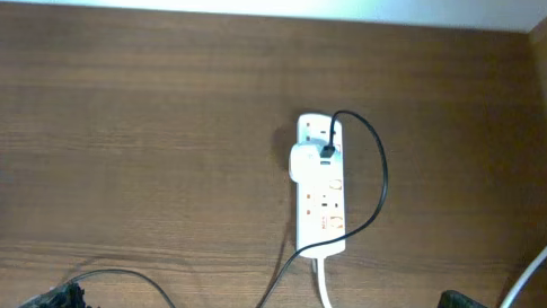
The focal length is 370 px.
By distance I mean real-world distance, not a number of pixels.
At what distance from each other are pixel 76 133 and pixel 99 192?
9.9cm

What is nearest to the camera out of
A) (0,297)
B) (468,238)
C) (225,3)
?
(0,297)

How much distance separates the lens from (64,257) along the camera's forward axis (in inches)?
18.75

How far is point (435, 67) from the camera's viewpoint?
0.644 m

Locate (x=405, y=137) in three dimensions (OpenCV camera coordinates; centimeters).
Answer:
(21.0, -2.7, 59.3)

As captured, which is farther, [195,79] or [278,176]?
[195,79]

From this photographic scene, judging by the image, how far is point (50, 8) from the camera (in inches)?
23.51

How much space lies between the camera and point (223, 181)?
53.6cm

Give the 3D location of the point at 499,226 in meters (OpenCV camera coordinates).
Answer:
(0.344, 0.110, 0.560)

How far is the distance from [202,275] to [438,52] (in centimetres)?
54.1

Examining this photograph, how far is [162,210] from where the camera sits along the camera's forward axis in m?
0.512

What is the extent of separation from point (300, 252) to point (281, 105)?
0.233m

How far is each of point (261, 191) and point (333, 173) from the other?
0.108 metres

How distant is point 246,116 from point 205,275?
244 mm

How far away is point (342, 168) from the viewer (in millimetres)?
542

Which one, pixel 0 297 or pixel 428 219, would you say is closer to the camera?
pixel 0 297

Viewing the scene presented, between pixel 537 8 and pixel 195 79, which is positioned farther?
pixel 537 8

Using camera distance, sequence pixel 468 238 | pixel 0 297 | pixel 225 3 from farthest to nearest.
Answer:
pixel 225 3
pixel 468 238
pixel 0 297

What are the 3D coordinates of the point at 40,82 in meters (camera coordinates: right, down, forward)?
(-0.359, -0.109, 0.554)

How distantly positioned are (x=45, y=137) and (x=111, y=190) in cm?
13.0

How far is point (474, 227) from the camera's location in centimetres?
55.5

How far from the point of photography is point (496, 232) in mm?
556

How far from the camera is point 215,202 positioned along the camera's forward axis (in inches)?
20.63
